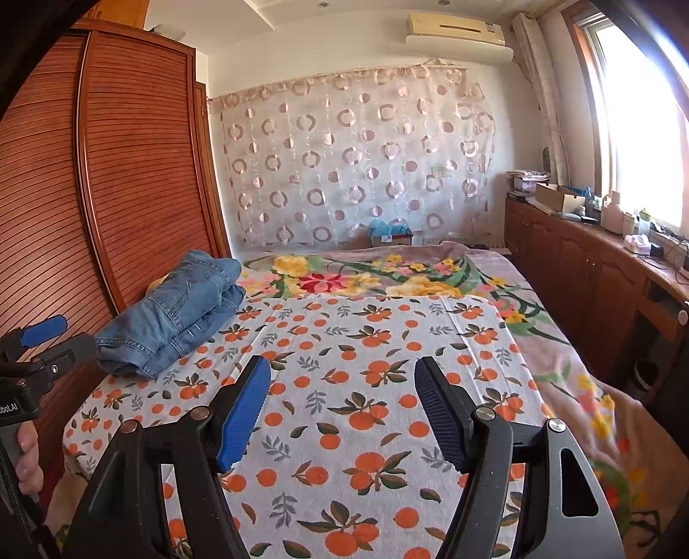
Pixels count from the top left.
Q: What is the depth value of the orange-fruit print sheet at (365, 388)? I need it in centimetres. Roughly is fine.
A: 34 cm
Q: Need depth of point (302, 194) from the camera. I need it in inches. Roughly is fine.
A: 84 in
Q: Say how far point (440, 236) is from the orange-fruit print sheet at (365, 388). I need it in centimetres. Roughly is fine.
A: 203 cm
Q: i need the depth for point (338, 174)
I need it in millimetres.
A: 2022 mm
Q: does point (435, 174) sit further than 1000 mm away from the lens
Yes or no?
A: yes
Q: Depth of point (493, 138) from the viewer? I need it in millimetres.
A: 1665 mm
